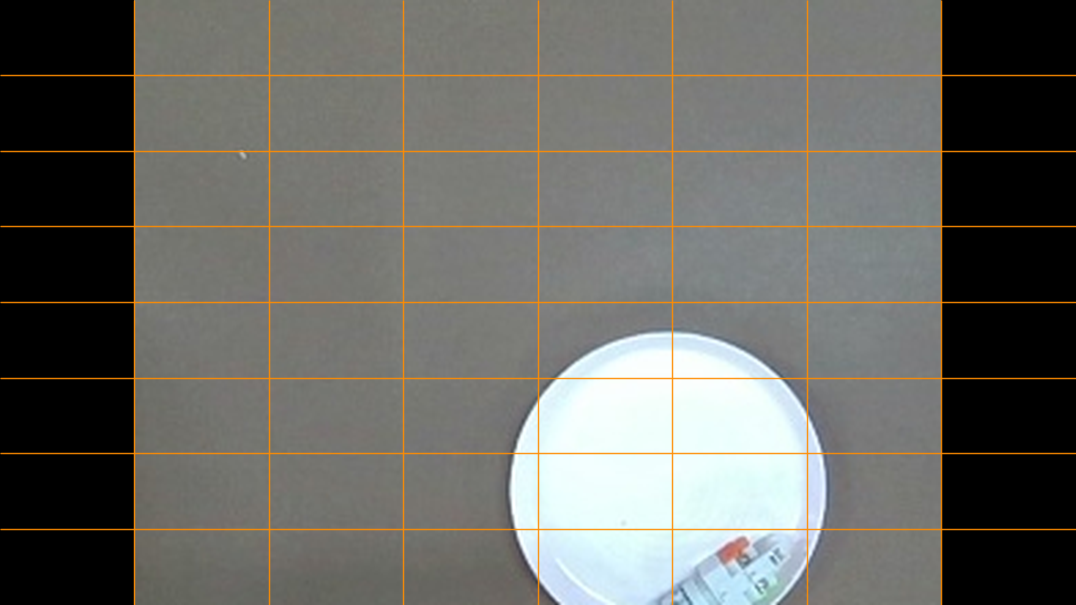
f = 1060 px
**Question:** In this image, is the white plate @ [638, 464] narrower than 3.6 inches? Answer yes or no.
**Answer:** No.

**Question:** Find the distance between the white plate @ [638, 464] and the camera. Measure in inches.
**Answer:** Roughly 24.9 inches.

